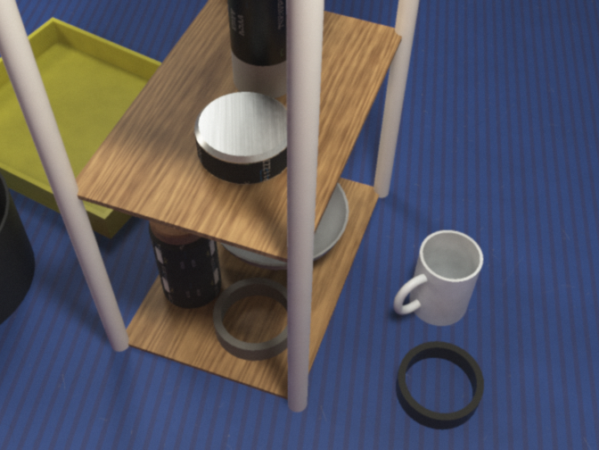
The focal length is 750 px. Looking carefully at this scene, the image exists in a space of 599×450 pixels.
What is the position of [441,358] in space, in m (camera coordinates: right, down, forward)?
(0.158, 0.148, 0.831)

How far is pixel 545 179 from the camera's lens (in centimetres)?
99.7

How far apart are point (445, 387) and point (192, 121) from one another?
39.0cm

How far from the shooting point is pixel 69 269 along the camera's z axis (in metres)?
0.901

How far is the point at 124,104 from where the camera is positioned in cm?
107.0

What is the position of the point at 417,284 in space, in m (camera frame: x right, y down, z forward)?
(0.126, 0.063, 0.799)

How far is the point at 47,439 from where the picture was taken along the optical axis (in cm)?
77.3

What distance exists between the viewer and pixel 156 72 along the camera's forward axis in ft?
2.399

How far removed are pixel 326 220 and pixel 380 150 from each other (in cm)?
10.7

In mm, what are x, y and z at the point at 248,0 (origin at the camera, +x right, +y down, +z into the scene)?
(-42, -186, 626)

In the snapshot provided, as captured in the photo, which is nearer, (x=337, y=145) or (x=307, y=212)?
(x=307, y=212)

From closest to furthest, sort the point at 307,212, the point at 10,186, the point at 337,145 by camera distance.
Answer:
the point at 307,212 < the point at 337,145 < the point at 10,186

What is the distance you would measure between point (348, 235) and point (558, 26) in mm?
561

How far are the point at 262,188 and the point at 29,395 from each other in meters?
0.363

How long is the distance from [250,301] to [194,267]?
0.328ft

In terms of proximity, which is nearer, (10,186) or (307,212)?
(307,212)

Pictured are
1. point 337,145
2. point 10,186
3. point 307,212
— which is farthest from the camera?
point 10,186

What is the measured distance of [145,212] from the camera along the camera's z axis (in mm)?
625

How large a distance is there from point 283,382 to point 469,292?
224mm

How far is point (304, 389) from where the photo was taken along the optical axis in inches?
29.75

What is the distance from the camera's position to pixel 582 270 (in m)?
0.907

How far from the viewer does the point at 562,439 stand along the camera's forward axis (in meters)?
0.774
